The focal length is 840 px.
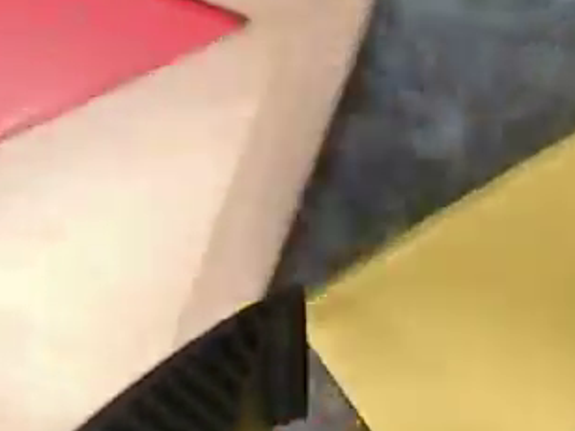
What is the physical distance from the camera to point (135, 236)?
13.3cm

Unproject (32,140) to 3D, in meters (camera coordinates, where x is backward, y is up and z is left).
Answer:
(-0.131, 0.011, 0.038)

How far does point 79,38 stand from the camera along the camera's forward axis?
0.381ft

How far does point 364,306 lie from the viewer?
0.125 m

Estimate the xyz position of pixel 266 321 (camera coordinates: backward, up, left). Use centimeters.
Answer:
(-11.5, -1.4, 0.3)

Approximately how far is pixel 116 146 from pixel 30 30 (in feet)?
0.070

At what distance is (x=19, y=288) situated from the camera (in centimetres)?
13.8

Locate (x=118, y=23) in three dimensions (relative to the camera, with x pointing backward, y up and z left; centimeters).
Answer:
(-11.5, 2.6, 2.2)

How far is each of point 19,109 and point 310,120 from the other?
40 mm

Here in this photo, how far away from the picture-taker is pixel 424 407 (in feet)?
0.419

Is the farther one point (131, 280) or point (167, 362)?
point (131, 280)

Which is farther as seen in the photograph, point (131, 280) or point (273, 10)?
point (131, 280)

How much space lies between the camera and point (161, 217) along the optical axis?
13.2cm

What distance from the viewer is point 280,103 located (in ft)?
0.388

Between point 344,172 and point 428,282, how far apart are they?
0.84 inches

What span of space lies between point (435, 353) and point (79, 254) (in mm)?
57

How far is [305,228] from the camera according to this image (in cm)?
13.2

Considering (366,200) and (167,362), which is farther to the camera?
(366,200)

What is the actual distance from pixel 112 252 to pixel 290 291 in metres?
0.031

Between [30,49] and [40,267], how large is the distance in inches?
1.43

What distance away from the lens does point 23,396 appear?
0.144m
